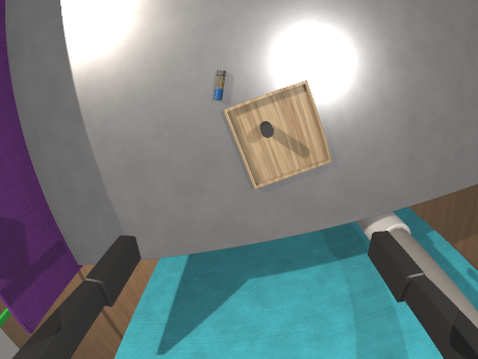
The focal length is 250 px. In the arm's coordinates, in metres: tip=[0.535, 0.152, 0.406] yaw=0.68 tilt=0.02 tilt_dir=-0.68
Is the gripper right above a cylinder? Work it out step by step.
Cylinder: pixel (267, 129)
Going straight down, the gripper lands at: (251, 129)
Error right in the picture ≈ 0.023 m
Error up in the picture ≈ 0.007 m
Picture right, in the arm's axes = (cos(yaw), sin(yaw)) = (cos(0.68), sin(0.68)) = (0.778, 0.629)
Picture up, in the arm's axes = (-sin(yaw), cos(yaw)) = (-0.629, 0.778)
Move = error right * picture right + error up * picture up = 0.023 * (0.778, 0.629) + 0.007 * (-0.629, 0.778) = (0.013, 0.020) m
Target = tip + move = (0.535, 0.152) + (0.013, 0.020) = (0.548, 0.172) m
Distance to move = sqrt(0.013^2 + 0.020^2) = 0.024 m
Lined up (within 0.02 m)? 0.024 >= 0.02, so no
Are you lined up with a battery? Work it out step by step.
Battery: pixel (220, 85)
Going straight down, the gripper lands at: (251, 129)
Error right in the picture ≈ -0.049 m
Error up in the picture ≈ 0.078 m
Picture right, in the arm's axes = (cos(yaw), sin(yaw)) = (cos(0.68), sin(0.68)) = (0.778, 0.629)
Picture up, in the arm's axes = (-sin(yaw), cos(yaw)) = (-0.629, 0.778)
Move = error right * picture right + error up * picture up = -0.049 * (0.778, 0.629) + 0.078 * (-0.629, 0.778) = (-0.087, 0.030) m
Target = tip + move = (0.535, 0.152) + (-0.087, 0.030) = (0.448, 0.182) m
Distance to move = sqrt((-0.087)^2 + 0.030^2) = 0.092 m
Lined up (within 0.02 m)? 0.092 >= 0.02, so no
